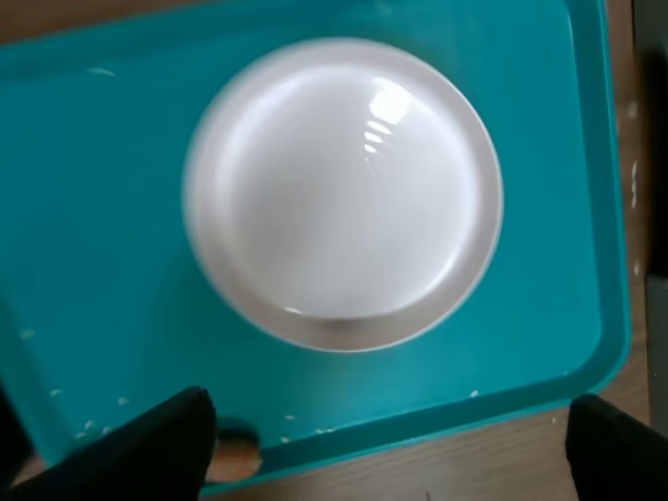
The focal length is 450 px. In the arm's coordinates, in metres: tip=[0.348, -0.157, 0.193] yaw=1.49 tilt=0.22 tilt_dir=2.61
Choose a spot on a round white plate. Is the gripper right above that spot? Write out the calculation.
Round white plate: at (343, 183)
Spot straight below the gripper: (360, 222)
Error right in the image ≈ -0.010 m
Error up in the image ≈ 0.025 m
Image right, in the arm's axes = (cos(yaw), sin(yaw)) = (cos(1.49), sin(1.49)) = (0.081, 0.997)
Image up, in the arm's axes = (-sin(yaw), cos(yaw)) = (-0.997, 0.081)
Move = error right · image right + error up · image up = -0.010 · (0.081, 0.997) + 0.025 · (-0.997, 0.081) = (-0.026, -0.008) m
New position = tip + move = (0.348, -0.157) + (-0.026, -0.008) = (0.322, -0.165) m
Distance to move = √((-0.026)² + (-0.008)²) = 0.027 m
Lined up (within 0.02 m)? 0.027 ≥ 0.02, so no
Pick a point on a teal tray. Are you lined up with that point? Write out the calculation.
Teal tray: at (105, 326)
Spot straight below the gripper: (360, 222)
Error right in the image ≈ -0.168 m
Error up in the image ≈ -0.069 m
Image right, in the arm's axes = (cos(yaw), sin(yaw)) = (cos(1.49), sin(1.49)) = (0.081, 0.997)
Image up, in the arm's axes = (-sin(yaw), cos(yaw)) = (-0.997, 0.081)
Move = error right · image right + error up · image up = -0.168 · (0.081, 0.997) + (-0.069) · (-0.997, 0.081) = (0.055, -0.173) m
New position = tip + move = (0.348, -0.157) + (0.055, -0.173) = (0.403, -0.330) m
Distance to move = √(0.055² + (-0.173)²) = 0.182 m
Lined up (within 0.02 m)? 0.182 ≥ 0.02, so no
